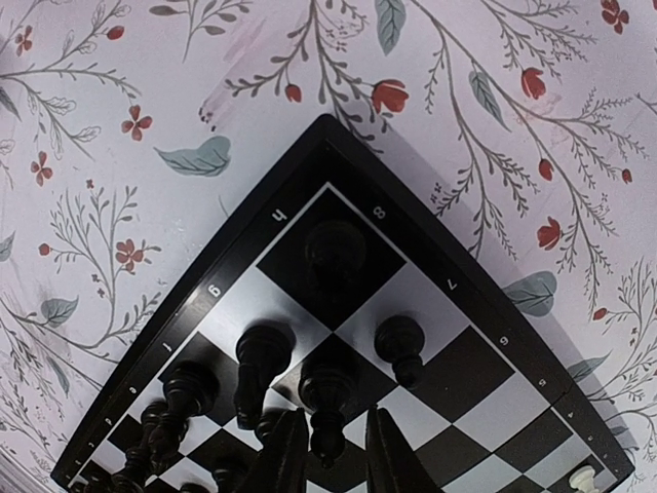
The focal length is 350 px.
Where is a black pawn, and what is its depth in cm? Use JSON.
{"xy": [400, 336], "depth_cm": 10.1}
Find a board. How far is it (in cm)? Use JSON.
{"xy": [496, 420], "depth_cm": 11.7}
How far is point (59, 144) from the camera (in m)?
0.11
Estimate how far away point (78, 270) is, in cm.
12.3
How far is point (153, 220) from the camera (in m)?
0.12
